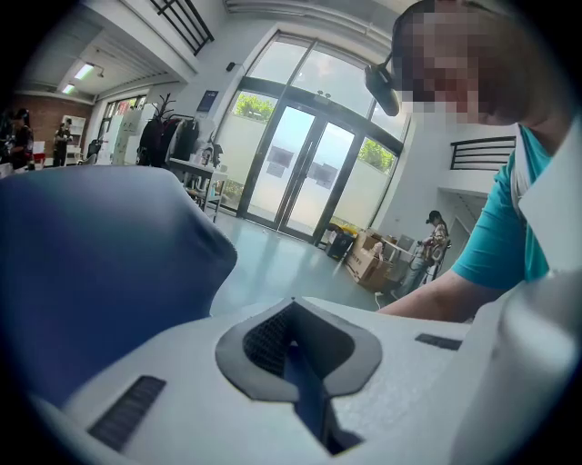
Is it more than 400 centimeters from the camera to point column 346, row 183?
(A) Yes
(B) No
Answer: B
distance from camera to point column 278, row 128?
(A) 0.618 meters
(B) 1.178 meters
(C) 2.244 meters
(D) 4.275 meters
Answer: C
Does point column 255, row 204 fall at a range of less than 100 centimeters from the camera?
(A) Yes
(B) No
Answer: B
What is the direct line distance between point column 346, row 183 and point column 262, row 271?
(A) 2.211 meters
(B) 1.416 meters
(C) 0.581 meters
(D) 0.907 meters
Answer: A
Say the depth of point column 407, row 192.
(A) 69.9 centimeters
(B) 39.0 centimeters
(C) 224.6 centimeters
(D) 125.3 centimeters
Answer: C
